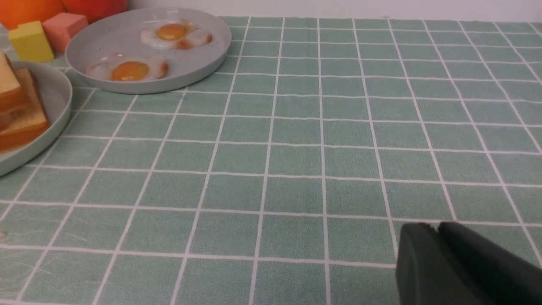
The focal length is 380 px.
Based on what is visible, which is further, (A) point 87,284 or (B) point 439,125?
(B) point 439,125

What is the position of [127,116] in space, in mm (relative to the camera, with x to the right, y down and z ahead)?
(-150, -43, 381)

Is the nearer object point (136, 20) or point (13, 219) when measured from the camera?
point (13, 219)

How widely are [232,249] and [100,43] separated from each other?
1.136ft

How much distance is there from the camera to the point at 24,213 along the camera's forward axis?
292 millimetres

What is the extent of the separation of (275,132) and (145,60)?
0.634ft

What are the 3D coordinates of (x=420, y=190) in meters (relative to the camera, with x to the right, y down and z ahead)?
(0.113, 0.025, 0.307)

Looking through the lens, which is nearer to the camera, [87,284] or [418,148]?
[87,284]

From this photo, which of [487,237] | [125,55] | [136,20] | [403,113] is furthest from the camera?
[136,20]

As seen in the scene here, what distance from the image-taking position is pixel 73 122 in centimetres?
37.3

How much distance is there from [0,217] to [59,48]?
258 mm

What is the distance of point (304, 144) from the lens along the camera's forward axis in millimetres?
348

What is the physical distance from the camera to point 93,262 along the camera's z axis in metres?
0.261

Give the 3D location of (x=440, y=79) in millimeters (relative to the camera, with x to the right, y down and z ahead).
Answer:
(179, -90, 429)

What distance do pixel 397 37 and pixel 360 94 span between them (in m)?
0.146

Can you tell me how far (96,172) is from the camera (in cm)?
32.3

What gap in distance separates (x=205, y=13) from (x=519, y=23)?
1.416 ft

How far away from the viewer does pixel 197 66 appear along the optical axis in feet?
1.451

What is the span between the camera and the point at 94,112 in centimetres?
38.4

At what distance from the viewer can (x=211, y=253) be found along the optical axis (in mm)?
266

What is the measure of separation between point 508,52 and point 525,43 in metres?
0.039

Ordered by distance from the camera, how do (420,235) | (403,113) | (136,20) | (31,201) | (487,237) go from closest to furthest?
(420,235) → (487,237) → (31,201) → (403,113) → (136,20)

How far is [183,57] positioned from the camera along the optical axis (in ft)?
1.501
